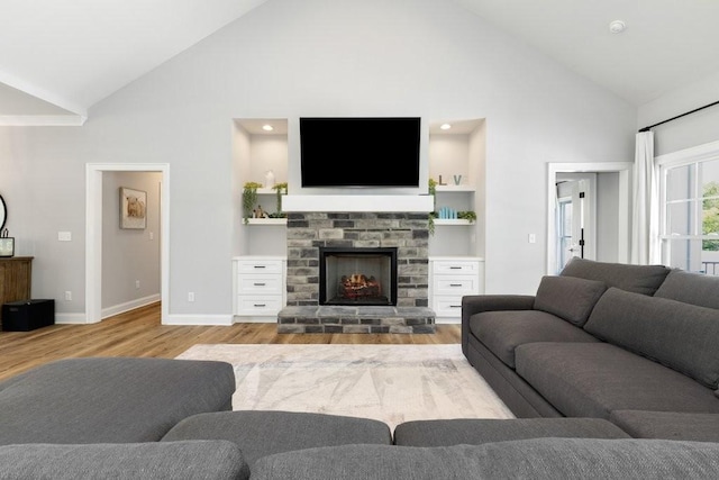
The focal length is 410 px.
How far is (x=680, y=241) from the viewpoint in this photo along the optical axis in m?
4.56

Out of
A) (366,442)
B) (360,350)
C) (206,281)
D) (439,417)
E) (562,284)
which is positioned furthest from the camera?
(206,281)

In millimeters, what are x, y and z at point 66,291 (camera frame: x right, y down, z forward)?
(-3602, 636, 5066)

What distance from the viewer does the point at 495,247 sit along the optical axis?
5043mm

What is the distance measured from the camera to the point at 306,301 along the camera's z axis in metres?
5.04

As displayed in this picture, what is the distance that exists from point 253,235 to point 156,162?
1.49 m

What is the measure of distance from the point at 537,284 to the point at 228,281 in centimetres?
377

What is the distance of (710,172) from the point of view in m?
4.12

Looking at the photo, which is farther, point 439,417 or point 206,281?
point 206,281

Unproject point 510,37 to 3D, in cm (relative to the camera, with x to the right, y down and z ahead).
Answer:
(185, -248, 505)

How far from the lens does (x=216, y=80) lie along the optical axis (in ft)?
16.6

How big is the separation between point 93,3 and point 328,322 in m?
3.73

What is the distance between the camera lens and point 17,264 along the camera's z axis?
4.86 meters

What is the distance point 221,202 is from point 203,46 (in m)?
1.94

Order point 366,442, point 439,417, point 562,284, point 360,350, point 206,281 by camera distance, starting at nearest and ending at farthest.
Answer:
1. point 366,442
2. point 439,417
3. point 562,284
4. point 360,350
5. point 206,281

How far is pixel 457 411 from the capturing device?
8.02ft

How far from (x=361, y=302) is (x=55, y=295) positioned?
377 cm

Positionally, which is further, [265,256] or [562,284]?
[265,256]

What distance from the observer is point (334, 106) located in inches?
199

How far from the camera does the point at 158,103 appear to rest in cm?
505

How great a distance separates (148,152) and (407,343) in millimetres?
3840

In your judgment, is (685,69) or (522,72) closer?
(685,69)

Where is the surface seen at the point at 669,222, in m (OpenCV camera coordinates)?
(3.53, -0.20, 4.69)
